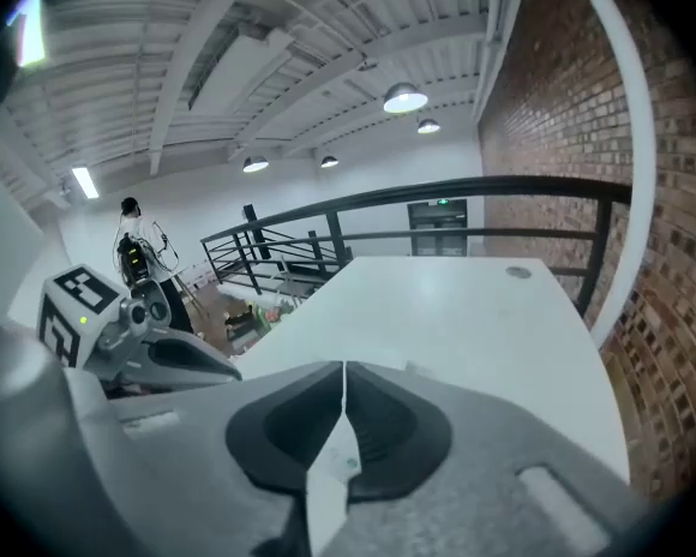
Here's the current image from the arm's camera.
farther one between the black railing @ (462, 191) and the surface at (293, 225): surface at (293, 225)
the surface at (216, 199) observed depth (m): 3.76
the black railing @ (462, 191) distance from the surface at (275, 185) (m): 5.80
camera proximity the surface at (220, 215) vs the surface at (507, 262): surface at (507, 262)
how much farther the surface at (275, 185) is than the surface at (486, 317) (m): 4.79
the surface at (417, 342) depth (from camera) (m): 0.28
